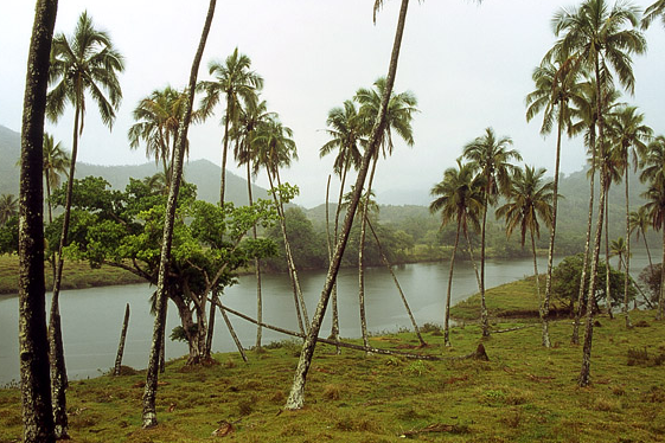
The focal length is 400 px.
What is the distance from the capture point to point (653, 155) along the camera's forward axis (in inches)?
1160

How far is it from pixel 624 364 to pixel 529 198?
1077cm

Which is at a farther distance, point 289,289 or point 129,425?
point 289,289

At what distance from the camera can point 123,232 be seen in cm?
1723

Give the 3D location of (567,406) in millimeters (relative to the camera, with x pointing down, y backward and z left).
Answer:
(5370, -11891, -6803)

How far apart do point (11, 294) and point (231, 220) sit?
45512 millimetres

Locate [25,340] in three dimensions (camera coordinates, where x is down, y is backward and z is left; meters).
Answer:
(1.56, -5.38, 4.04)

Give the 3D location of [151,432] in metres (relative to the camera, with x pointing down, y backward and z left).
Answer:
(4.83, -9.40, 4.15)

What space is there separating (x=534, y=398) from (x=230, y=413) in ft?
30.4

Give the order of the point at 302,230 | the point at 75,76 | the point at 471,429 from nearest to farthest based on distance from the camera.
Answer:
1. the point at 471,429
2. the point at 75,76
3. the point at 302,230

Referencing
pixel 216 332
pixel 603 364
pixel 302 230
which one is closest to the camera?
pixel 603 364

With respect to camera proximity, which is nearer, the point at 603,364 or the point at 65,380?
the point at 65,380

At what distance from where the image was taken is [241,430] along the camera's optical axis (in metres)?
9.72

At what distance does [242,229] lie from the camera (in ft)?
59.6

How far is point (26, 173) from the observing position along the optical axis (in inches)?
220

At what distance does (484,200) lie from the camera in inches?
967

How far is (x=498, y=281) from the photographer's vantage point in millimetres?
67776

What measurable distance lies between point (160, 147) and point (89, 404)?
12.0 meters

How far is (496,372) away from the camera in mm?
17320

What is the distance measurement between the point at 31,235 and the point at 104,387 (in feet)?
43.8

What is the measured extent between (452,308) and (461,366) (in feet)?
87.2

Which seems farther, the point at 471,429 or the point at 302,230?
the point at 302,230

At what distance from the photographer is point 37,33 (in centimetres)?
583
